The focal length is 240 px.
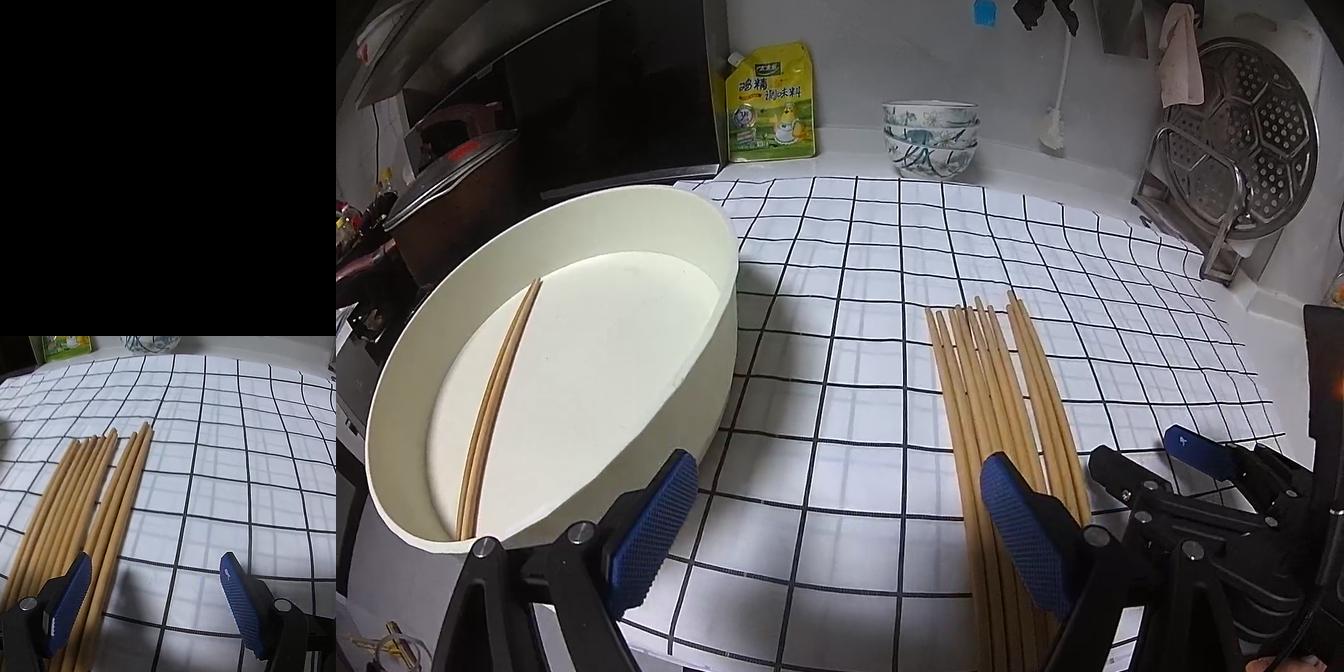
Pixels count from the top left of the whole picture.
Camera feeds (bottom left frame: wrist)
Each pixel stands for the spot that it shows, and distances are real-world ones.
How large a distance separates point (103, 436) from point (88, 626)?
0.174 metres

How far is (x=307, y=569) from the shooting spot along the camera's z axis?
0.136 metres

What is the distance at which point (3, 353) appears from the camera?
0.385 metres

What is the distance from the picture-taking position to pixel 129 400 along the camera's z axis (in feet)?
0.882

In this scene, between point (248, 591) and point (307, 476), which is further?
point (307, 476)

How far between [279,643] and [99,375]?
0.383m

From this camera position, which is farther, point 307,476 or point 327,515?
point 307,476

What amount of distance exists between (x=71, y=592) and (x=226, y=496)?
130 mm

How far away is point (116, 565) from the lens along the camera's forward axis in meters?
0.146

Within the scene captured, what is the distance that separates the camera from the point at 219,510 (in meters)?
0.168

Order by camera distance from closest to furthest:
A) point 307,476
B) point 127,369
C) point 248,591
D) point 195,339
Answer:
1. point 248,591
2. point 307,476
3. point 127,369
4. point 195,339

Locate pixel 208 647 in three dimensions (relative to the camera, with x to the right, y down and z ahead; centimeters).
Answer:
(2.3, 8.0, 11.3)

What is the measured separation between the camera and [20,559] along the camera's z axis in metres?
0.144

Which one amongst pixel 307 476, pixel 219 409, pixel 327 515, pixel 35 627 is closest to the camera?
pixel 35 627

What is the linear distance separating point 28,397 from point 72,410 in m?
0.129

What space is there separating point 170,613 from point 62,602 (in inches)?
2.77

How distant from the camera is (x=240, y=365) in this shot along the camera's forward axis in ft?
0.924

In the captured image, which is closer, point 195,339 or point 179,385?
point 179,385

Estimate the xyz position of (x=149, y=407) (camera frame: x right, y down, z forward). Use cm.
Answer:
(-2.0, -11.1, 25.5)

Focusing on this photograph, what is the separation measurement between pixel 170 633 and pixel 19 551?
121mm

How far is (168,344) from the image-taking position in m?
0.332

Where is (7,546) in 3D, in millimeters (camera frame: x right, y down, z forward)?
(-127, 35, 154)

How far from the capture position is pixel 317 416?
0.790 ft
